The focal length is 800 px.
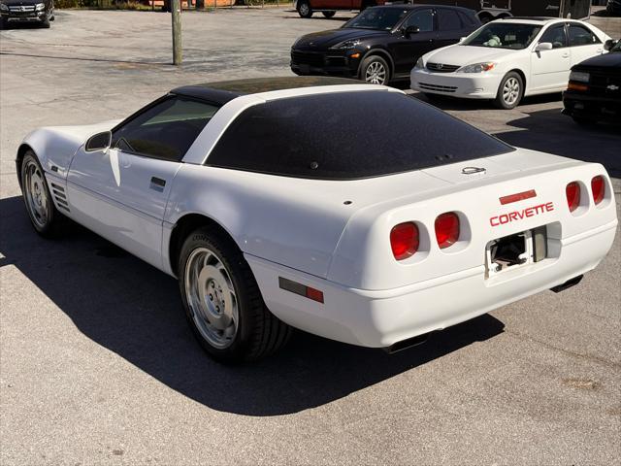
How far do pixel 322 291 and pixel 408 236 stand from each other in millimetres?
445

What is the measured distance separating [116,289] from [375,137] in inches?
84.1

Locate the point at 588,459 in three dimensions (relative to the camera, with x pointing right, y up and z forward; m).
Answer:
(1.17, -0.95, 3.34)

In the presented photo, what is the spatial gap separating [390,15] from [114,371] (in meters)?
12.7

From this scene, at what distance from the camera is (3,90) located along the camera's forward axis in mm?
14484

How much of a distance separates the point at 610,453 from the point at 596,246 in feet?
3.92

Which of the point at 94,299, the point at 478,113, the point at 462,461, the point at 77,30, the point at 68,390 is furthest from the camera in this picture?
the point at 77,30

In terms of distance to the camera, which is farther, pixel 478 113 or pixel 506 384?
pixel 478 113

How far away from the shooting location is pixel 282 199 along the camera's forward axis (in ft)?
12.2

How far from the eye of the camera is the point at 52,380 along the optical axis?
4023mm

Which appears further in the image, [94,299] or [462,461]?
[94,299]

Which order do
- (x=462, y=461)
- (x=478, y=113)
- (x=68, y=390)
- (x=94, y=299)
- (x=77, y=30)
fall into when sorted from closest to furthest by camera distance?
(x=462, y=461) → (x=68, y=390) → (x=94, y=299) → (x=478, y=113) → (x=77, y=30)

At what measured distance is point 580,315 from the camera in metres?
4.84

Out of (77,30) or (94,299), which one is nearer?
(94,299)

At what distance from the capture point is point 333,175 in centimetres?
384

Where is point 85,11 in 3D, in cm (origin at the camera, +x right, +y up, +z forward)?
(-1005, 992, 3562)

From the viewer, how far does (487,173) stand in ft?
12.9

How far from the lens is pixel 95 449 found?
3422 mm

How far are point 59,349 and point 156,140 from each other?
1355 mm

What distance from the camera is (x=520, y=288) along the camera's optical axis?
3.86 m

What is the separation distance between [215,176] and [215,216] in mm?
263

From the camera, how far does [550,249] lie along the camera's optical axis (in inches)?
157

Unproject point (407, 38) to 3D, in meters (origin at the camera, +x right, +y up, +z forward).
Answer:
(1.82, 3.66, 14.98)
